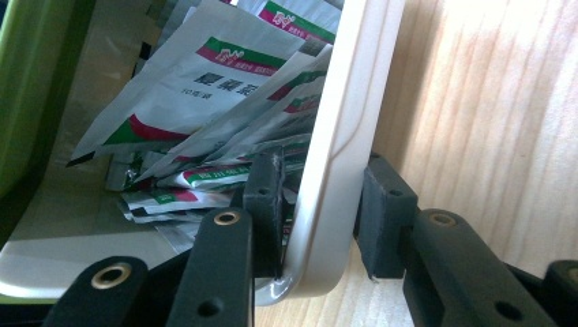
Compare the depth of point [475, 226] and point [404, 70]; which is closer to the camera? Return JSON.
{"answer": "point [475, 226]"}

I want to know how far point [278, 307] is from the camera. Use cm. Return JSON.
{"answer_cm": 16.6}

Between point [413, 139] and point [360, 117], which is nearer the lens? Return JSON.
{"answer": "point [360, 117]"}

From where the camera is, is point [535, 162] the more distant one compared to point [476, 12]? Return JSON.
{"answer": false}

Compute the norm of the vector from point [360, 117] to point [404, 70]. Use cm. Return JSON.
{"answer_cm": 6.6}

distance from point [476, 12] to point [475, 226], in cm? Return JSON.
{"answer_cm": 8.2}

